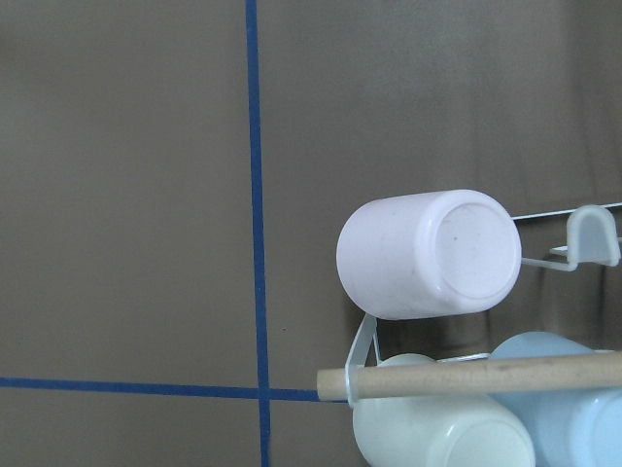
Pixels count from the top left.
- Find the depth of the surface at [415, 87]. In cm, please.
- 35.9 centimeters
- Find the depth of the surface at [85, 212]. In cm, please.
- 42.7 centimeters
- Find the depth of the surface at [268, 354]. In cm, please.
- 39.1 centimeters
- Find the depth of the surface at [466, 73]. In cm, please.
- 35.0 centimeters
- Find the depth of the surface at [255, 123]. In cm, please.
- 38.9 centimeters
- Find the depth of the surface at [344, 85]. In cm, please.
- 37.1 centimeters
